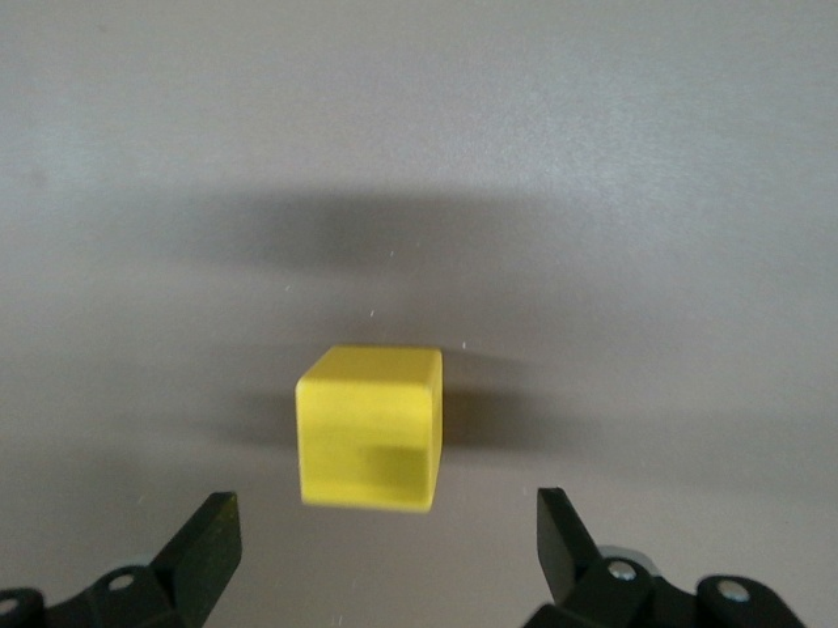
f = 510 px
(1) How far in the gripper's pointing direction does the yellow block located at (368, 399) lie beyond the fingertips?
1) 7.2 cm
2) 4.0 cm
3) 2.2 cm
Solution: 3
(2) The yellow block located at (368, 399) — how much sideways and how much up or down to line up?
1) left by 0.8 cm, down by 2.7 cm
2) left by 0.8 cm, up by 2.7 cm
Solution: 2
